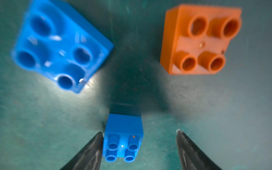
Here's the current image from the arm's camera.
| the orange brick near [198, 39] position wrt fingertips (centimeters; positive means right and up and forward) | [3.2, 8.5, -0.7] |
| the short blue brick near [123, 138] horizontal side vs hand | left |
